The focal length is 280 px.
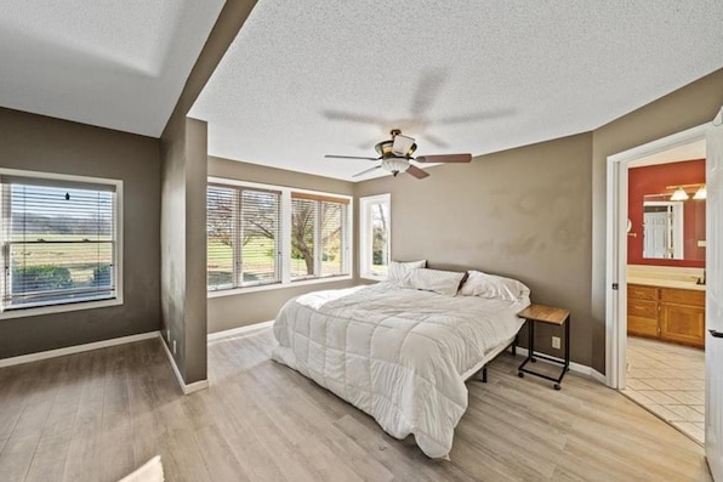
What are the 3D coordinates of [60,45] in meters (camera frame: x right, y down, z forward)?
(-2.14, -1.39, 2.00)

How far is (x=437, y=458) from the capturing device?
1.84 meters

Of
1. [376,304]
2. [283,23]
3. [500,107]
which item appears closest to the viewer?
[283,23]

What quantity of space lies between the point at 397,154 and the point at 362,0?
1463mm

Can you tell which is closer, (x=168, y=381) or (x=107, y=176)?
(x=168, y=381)

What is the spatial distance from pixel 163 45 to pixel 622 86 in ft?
11.1

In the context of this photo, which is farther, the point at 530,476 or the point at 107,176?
the point at 107,176

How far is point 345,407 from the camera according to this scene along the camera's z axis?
2397 millimetres

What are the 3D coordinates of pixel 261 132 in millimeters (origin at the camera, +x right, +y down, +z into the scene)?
(-1107, -1196, 3120)

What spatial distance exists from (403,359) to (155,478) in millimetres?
1645

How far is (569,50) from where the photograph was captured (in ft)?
5.56

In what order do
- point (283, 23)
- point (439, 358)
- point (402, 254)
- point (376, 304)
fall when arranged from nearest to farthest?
1. point (283, 23)
2. point (439, 358)
3. point (376, 304)
4. point (402, 254)

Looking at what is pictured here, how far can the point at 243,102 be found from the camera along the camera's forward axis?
240 cm

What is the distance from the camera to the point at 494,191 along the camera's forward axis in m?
3.75

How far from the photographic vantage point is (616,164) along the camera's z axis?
105 inches

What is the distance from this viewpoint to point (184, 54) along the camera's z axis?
2.09m

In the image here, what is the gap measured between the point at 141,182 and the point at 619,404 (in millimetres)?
5803

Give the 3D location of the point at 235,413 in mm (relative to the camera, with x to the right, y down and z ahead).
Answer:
(-1015, 1396, 2316)

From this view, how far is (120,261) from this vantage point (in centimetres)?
371

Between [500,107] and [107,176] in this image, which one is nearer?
[500,107]

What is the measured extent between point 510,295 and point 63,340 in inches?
207

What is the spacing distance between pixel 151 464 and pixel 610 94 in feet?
13.7

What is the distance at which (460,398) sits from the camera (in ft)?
6.32
